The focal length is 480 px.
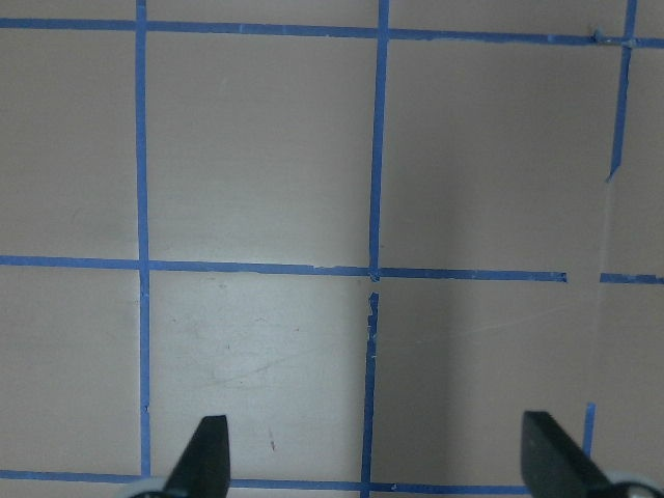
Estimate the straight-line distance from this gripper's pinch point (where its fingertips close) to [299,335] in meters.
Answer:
0.35

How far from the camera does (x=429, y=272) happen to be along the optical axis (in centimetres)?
50.3

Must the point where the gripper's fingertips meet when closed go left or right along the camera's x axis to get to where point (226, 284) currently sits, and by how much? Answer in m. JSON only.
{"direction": "left", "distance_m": 0.126}

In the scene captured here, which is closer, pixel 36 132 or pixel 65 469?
pixel 36 132

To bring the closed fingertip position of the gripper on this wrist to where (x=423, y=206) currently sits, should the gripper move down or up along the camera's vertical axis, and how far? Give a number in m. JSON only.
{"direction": "up", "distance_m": 0.103}

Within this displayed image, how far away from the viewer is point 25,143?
0.49 metres

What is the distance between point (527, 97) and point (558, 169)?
8.0 centimetres

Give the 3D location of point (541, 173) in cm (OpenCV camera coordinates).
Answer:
(21.1, -7.9, 49.2)

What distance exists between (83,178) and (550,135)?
47.7 centimetres

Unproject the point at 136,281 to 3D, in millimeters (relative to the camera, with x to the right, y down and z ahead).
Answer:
(-207, 32, 503)

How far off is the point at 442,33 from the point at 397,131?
0.10 metres

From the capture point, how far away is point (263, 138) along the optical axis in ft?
1.60

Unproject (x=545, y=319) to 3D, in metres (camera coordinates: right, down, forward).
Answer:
(0.223, 0.072, 0.509)

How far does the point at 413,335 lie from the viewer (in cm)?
51.1

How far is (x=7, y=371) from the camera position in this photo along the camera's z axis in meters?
0.51

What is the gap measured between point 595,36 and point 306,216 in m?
0.34

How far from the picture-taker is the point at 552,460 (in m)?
0.12

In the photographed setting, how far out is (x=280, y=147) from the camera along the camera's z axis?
0.49 m

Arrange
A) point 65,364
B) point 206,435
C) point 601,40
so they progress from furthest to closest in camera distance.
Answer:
1. point 65,364
2. point 601,40
3. point 206,435

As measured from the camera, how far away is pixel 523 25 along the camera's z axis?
0.47 meters

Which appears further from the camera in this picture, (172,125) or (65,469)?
(65,469)

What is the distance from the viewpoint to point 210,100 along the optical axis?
19.00 inches

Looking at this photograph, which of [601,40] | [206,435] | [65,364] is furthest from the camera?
[65,364]

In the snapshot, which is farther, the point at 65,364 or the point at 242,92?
the point at 65,364

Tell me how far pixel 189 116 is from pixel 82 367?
0.950 ft

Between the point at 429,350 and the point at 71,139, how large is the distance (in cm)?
42.8

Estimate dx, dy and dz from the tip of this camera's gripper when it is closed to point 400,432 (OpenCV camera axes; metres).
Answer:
(0.060, 0.140, 0.363)
